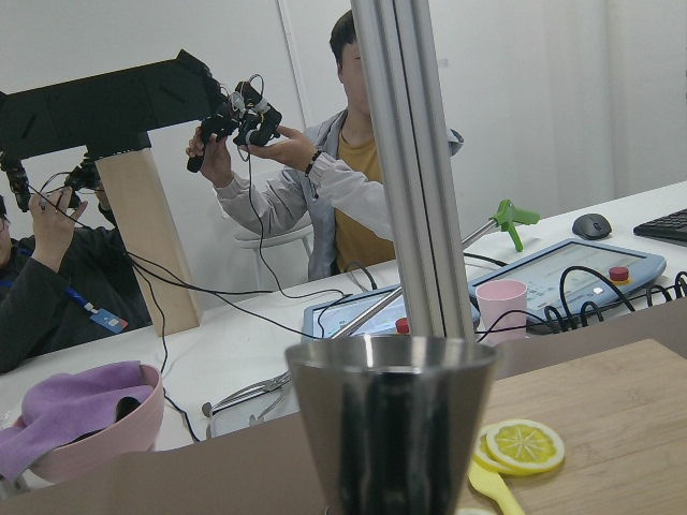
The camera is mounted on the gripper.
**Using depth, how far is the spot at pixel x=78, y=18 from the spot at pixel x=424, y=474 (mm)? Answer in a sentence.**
The distance of the spot at pixel x=78, y=18 from the spot at pixel x=424, y=474 is about 2430mm.

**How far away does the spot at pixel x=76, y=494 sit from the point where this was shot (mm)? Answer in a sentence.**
In this image, the depth of the spot at pixel x=76, y=494 is roughly 480mm.

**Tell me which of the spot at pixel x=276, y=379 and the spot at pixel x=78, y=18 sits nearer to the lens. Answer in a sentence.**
Of the spot at pixel x=276, y=379 and the spot at pixel x=78, y=18, nearest the camera position is the spot at pixel x=276, y=379.

